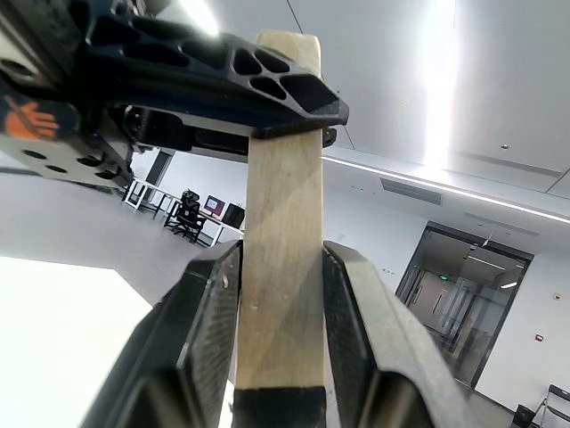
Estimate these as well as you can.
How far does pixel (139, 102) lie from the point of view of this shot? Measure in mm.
92 mm
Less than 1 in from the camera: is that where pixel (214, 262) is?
No
